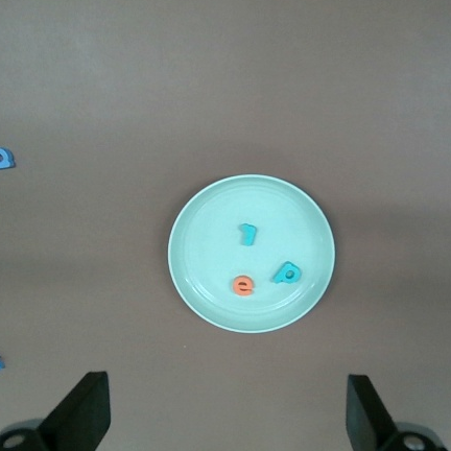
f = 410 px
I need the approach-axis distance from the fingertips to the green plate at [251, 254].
34.1 cm

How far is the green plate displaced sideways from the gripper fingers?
0.5 cm to the right

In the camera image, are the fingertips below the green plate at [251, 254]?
yes

